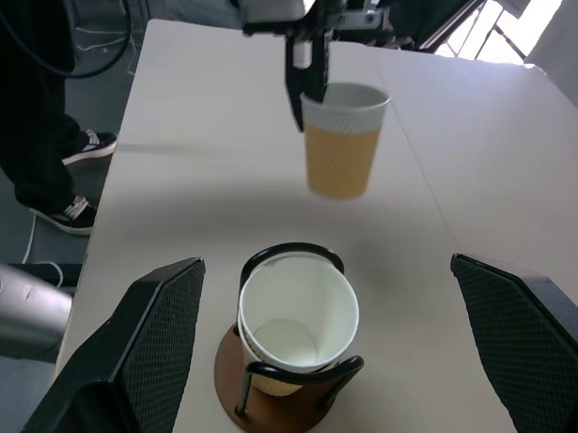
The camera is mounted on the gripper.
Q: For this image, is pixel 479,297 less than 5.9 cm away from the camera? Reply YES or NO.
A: NO
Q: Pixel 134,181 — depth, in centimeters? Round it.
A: 40 cm
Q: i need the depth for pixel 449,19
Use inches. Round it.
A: 42 in
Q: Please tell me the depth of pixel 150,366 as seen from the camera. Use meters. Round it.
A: 0.07 m
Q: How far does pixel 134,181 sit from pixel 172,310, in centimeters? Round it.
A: 36 cm
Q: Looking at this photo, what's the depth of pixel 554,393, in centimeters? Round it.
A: 6 cm
